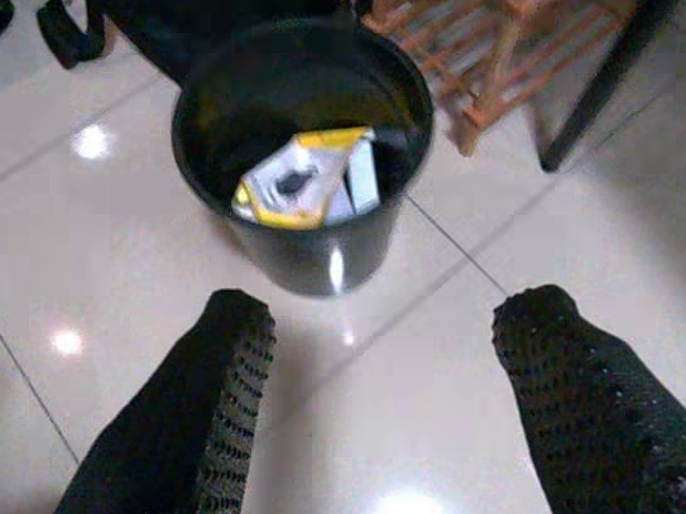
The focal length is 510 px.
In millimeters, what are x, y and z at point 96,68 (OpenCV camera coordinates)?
(-399, -305, 844)

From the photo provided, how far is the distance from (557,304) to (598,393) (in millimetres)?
23

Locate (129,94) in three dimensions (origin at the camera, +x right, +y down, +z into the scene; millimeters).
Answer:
(-337, -257, 822)

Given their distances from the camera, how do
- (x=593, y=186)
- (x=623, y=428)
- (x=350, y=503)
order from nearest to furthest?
(x=623, y=428) → (x=350, y=503) → (x=593, y=186)

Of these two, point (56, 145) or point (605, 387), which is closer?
point (605, 387)

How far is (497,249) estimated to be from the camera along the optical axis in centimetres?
70.5

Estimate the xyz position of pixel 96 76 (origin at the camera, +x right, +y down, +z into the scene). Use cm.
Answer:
(-39.6, -29.0, 83.8)

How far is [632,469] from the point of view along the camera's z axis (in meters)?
0.06

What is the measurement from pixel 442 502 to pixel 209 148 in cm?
47.6

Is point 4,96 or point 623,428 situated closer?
point 623,428

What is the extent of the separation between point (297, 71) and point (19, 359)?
508mm

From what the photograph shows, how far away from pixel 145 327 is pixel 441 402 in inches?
15.45

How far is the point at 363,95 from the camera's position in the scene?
23.15 inches

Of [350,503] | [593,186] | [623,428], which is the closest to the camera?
[623,428]

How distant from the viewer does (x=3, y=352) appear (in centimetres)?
67.2

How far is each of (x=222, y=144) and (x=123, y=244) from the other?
246 mm

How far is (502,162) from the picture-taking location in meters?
0.75

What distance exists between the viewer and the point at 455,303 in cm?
68.0

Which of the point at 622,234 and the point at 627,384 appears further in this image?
the point at 622,234

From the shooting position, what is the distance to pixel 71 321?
68.1 cm

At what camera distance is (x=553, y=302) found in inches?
3.55

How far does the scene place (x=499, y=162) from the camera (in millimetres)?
750

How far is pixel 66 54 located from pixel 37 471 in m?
0.62
